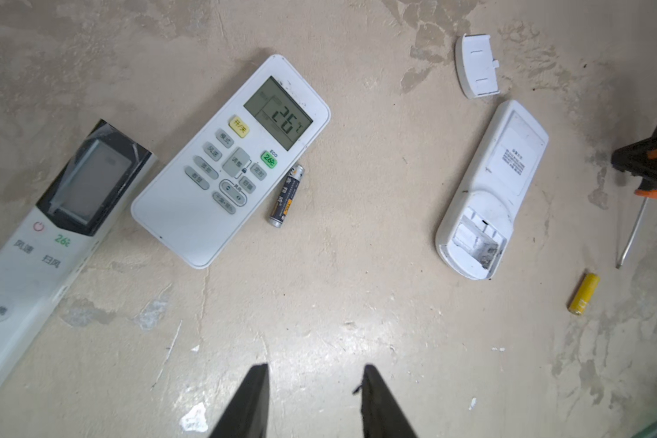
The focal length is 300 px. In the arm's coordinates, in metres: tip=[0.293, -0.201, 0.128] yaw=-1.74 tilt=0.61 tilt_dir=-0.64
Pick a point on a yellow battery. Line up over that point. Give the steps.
Yellow battery: at (584, 293)
Going straight down, the gripper lands at: (259, 304)
Error right in the picture ≈ 0.313 m
Error up in the picture ≈ -0.011 m (measured parallel to the ground, though from here the point appears above the landing spot)
Picture right, in the arm's axes = (cos(yaw), sin(yaw)) = (cos(-1.74), sin(-1.74)) = (-0.168, -0.986)
Picture up, in the arm's axes = (-sin(yaw), cos(yaw)) = (0.986, -0.168)
Move = error right × picture right + error up × picture up = 0.313 × (-0.168, -0.986) + (-0.011) × (0.986, -0.168) = (-0.063, -0.307) m
Target = tip + move = (0.293, -0.201) + (-0.063, -0.307) = (0.230, -0.508) m
Distance to move = √((-0.063)² + (-0.307)²) = 0.313 m
Lined up already (within 0.02 m)? 0.313 ≥ 0.02, so no
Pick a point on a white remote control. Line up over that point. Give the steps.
White remote control: at (498, 176)
Going straight down, the gripper lands at: (259, 304)
Error right in the picture ≈ 0.195 m
Error up in the picture ≈ 0.088 m
Picture right, in the arm's axes = (cos(yaw), sin(yaw)) = (cos(-1.74), sin(-1.74)) = (-0.168, -0.986)
Picture up, in the arm's axes = (-sin(yaw), cos(yaw)) = (0.986, -0.168)
Move = error right × picture right + error up × picture up = 0.195 × (-0.168, -0.986) + 0.088 × (0.986, -0.168) = (0.054, -0.207) m
Target = tip + move = (0.293, -0.201) + (0.054, -0.207) = (0.347, -0.408) m
Distance to move = √(0.054² + (-0.207)²) = 0.214 m
Lined up already (within 0.02 m)? 0.214 ≥ 0.02, so no
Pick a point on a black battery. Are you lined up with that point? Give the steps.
Black battery: at (287, 195)
Going straight down, the gripper lands at: (259, 304)
Error right in the picture ≈ 0.017 m
Error up in the picture ≈ 0.069 m
Picture right, in the arm's axes = (cos(yaw), sin(yaw)) = (cos(-1.74), sin(-1.74)) = (-0.168, -0.986)
Picture up, in the arm's axes = (-sin(yaw), cos(yaw)) = (0.986, -0.168)
Move = error right × picture right + error up × picture up = 0.017 × (-0.168, -0.986) + 0.069 × (0.986, -0.168) = (0.065, -0.028) m
Target = tip + move = (0.293, -0.201) + (0.065, -0.028) = (0.358, -0.229) m
Distance to move = √(0.065² + (-0.028)²) = 0.071 m
Lined up (within 0.02 m)? 0.071 ≥ 0.02, so no
